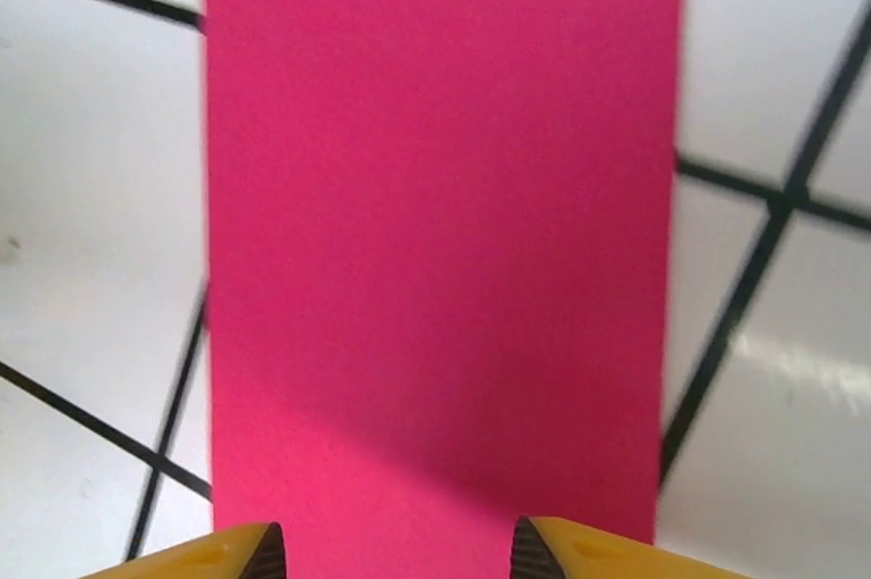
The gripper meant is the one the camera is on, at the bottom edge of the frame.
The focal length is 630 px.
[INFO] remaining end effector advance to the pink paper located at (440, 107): 5.8 cm
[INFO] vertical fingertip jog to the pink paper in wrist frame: 5.5 cm up
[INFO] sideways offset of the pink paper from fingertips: 0.8 cm to the right
